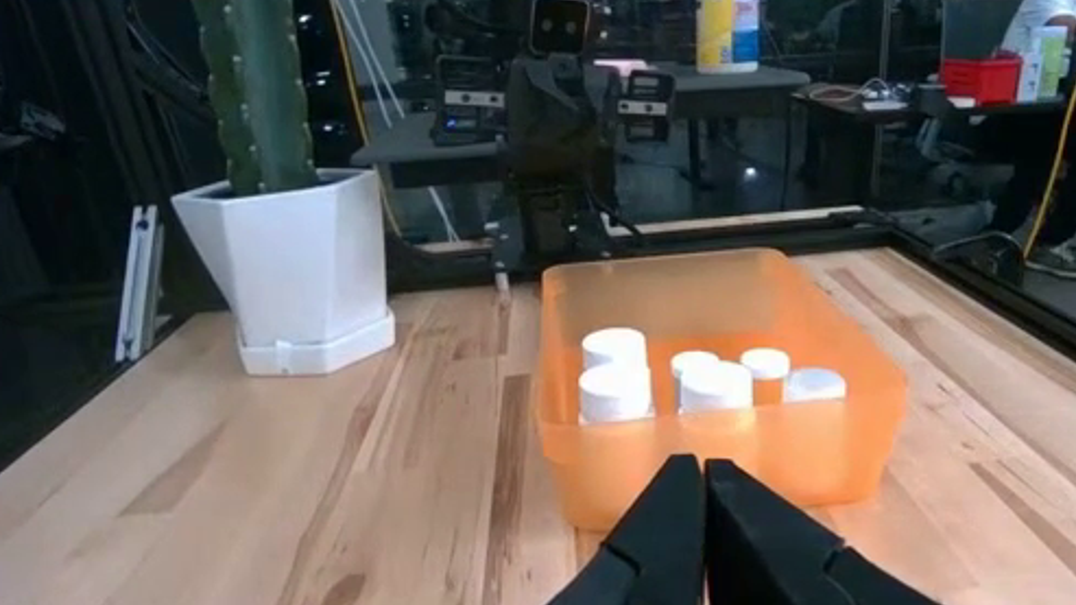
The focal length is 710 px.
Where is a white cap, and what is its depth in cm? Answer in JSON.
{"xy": [813, 383], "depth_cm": 36.9}
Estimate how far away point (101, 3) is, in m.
0.573
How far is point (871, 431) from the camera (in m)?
0.353
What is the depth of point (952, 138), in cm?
257.1
